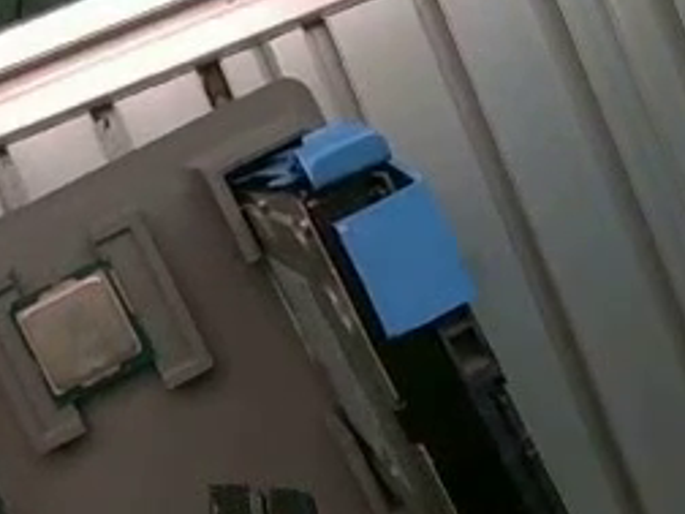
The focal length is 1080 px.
the processor chip width, estimated ... 3 centimetres.
sensor-to-processor chip distance ... 35 centimetres.
